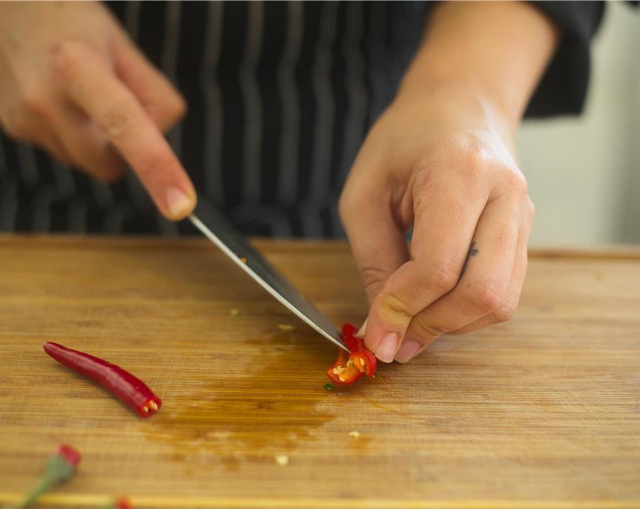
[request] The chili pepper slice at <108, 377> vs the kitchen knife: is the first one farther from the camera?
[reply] No
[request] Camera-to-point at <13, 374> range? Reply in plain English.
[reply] The point at <13, 374> is at a depth of 0.442 m.
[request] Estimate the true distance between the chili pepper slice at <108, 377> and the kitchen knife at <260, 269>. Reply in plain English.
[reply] Taking depth into account, the chili pepper slice at <108, 377> and the kitchen knife at <260, 269> are 0.100 m apart.
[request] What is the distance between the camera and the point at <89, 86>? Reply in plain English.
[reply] The point at <89, 86> lies at roughly 0.517 m from the camera.
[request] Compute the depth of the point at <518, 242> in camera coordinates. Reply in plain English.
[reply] The distance between the lens and the point at <518, 242> is 0.435 m.
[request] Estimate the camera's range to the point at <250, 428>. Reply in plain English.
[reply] The point at <250, 428> has a depth from the camera of 0.409 m.
